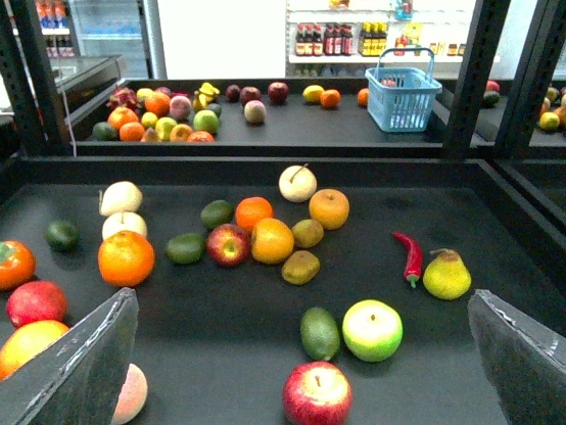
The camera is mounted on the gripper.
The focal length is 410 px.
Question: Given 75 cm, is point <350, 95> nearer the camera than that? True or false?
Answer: False

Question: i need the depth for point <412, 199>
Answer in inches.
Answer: 39.5 in

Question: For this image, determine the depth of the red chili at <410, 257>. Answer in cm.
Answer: 77.8 cm

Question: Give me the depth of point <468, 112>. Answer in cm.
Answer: 103.1 cm

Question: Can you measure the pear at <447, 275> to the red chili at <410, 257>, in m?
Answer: 0.096 m

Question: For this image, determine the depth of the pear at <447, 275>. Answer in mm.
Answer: 691 mm

